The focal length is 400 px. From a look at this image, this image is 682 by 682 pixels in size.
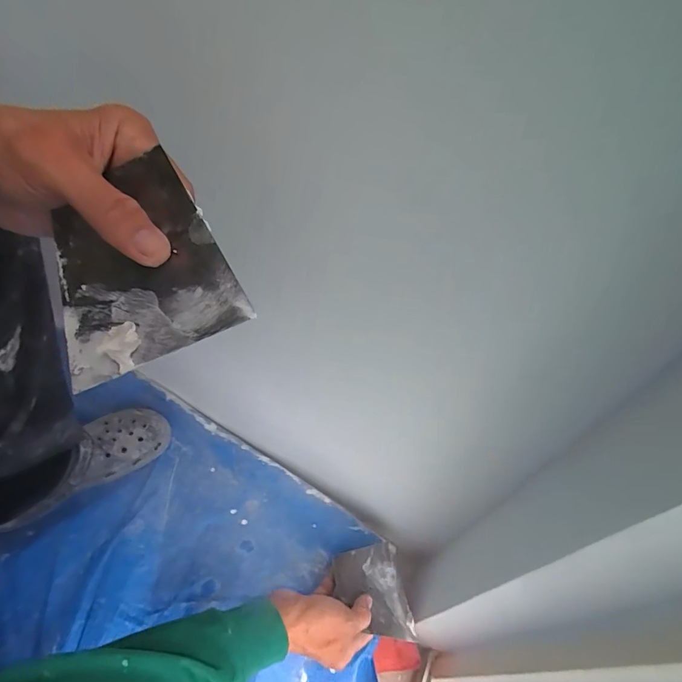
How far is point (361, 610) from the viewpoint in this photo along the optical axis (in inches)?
16.69

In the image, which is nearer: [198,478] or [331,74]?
[331,74]

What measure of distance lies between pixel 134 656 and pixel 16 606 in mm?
311

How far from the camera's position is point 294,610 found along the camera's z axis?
38.2cm

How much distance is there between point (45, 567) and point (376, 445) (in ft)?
1.492

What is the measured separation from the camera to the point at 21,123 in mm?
172

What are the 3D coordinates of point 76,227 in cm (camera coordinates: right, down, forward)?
(-13.8, -5.9, 20.8)

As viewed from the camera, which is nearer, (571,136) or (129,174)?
(129,174)

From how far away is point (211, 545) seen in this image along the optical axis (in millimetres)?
554

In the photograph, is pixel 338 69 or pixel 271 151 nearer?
pixel 338 69

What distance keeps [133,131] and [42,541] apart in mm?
576

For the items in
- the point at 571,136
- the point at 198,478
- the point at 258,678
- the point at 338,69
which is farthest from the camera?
the point at 198,478

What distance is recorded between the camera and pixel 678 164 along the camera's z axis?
243 millimetres

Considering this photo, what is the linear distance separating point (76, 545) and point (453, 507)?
0.509 meters

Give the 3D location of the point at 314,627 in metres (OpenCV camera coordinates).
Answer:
(-0.025, 0.273, 0.376)

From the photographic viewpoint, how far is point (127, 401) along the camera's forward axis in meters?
0.680

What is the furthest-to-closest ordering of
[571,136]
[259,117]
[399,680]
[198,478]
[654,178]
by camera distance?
[198,478] → [399,680] → [259,117] → [654,178] → [571,136]

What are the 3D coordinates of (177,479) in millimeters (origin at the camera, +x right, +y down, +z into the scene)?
(-258, 220, 628)

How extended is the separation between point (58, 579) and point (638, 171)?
2.403 ft

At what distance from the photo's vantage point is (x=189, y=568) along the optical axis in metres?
0.537

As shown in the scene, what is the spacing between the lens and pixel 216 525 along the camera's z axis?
1.898 feet

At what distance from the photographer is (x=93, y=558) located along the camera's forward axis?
53.4 centimetres

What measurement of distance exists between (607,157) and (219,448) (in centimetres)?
60.7
